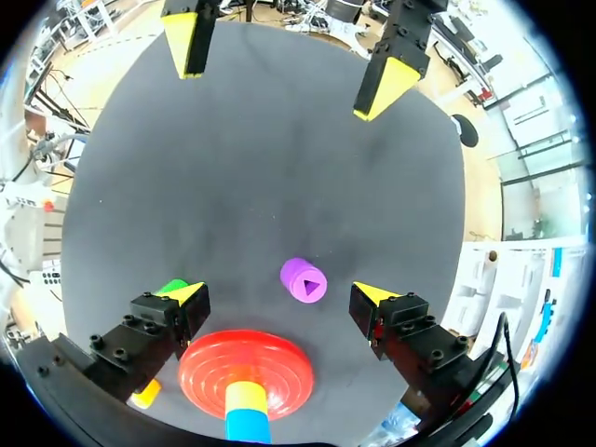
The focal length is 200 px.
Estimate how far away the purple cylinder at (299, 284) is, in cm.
16.8
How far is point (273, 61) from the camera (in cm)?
21.6
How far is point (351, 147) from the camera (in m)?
0.222
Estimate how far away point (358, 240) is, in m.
0.214
